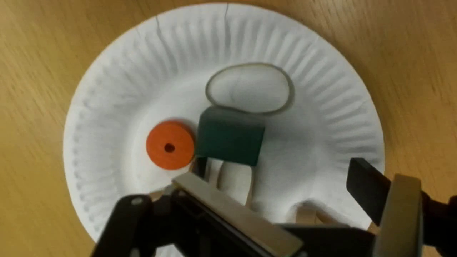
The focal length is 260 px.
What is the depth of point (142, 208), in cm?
9.9
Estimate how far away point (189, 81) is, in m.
0.189
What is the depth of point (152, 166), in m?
0.207
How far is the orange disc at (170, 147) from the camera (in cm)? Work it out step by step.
True size: about 3.7 cm
Opposite edges: (170, 121), (170, 169)
Size in the image = 169 - 121 = 48 px
Distance from the camera = focal length * true size / size in the image = 260 * 3.7 / 48 = 20.0 cm
